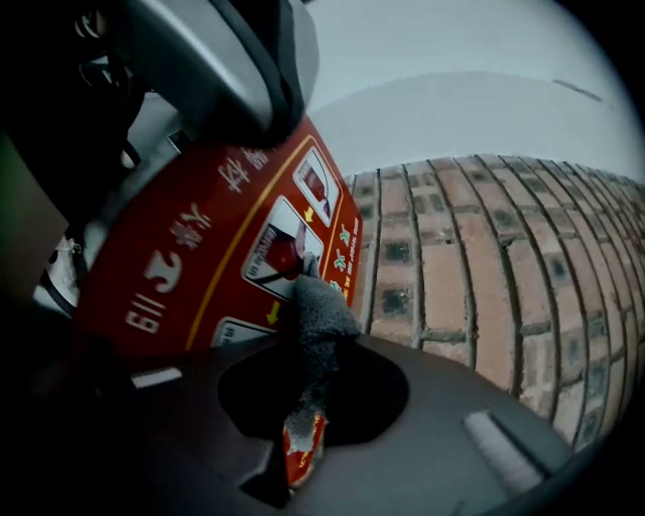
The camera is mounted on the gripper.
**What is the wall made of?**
Brick

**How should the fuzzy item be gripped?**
Gently, as it looks soft

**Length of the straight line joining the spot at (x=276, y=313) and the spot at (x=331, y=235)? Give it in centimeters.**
Straight line: 9.3 cm.

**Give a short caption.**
Red printed panel beside a dark opening

